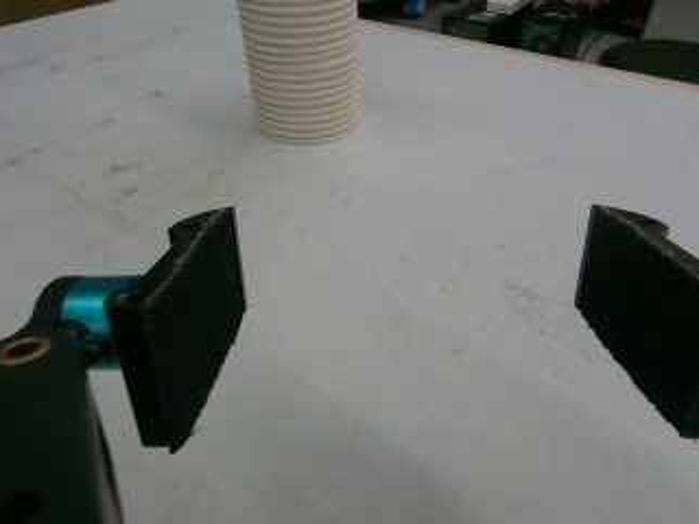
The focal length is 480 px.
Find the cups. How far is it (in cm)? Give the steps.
Pixel: (306, 73)
Opposite edges: (249, 72), (356, 70)
Apparent size = √((356 - 249)² + (72 - 70)²) = 107 px
True size ≈ 6.7 cm
Depth = focal length · true size / apparent size = 480 · 6.7 / 107 = 30.1 cm
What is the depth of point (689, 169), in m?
0.283
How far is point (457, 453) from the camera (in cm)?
15.5
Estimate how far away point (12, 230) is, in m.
0.246
